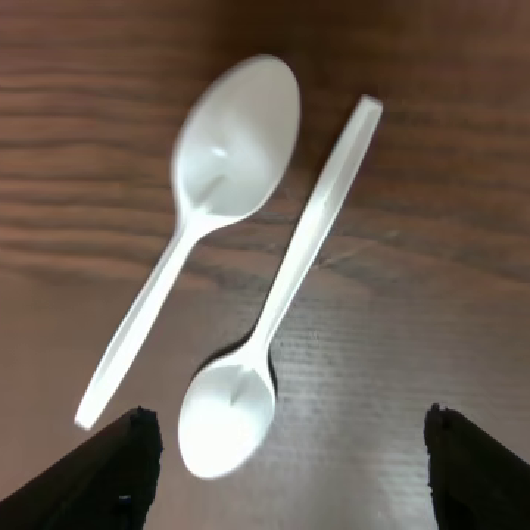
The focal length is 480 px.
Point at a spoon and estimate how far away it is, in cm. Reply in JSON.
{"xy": [227, 412], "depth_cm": 19.9}
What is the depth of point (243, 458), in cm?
20.5
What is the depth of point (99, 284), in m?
0.193
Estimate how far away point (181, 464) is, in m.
0.209
